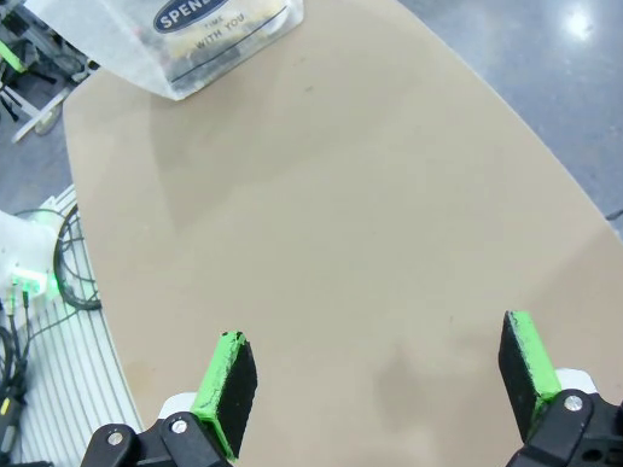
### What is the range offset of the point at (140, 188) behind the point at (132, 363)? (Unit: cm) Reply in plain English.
The camera's distance to the point at (140, 188) is greater than its distance to the point at (132, 363) by 8.8 cm.

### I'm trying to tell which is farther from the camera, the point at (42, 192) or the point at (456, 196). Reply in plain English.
Of the point at (42, 192) and the point at (456, 196), the more remote from the camera is the point at (42, 192).

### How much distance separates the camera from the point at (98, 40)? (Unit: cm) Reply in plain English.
Along the camera's viewing axis, the point at (98, 40) is 50.5 cm out.

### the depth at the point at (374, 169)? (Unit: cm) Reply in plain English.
The point at (374, 169) has a depth from the camera of 51.2 cm.

